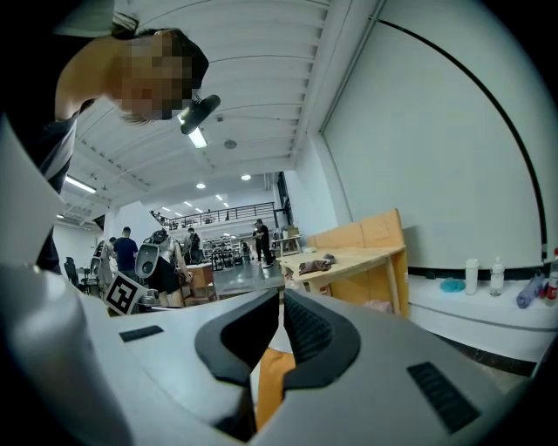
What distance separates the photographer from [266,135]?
217.2 cm

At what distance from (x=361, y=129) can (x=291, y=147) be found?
179.7 centimetres

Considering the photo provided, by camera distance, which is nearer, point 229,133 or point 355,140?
point 355,140

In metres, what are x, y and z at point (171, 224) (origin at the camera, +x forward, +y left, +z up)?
(4.168, 4.116, 0.064)

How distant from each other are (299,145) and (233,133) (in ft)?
4.09

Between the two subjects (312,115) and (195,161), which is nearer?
(312,115)

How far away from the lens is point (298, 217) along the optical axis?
11.410 ft

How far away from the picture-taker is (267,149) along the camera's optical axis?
101.26 inches

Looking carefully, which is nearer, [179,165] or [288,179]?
[179,165]

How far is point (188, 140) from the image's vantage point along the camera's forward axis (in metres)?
1.81

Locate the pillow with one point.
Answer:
(268, 374)

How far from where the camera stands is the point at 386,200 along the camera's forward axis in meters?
1.03

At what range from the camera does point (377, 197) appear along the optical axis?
1148 mm

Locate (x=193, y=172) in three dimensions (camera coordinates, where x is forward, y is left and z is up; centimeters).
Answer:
(266.4, 205.3, 125.8)

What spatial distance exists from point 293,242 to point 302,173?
1535 mm

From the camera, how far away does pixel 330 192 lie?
1691 mm

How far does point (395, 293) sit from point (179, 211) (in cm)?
588.1

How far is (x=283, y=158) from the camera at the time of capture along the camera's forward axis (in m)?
2.95
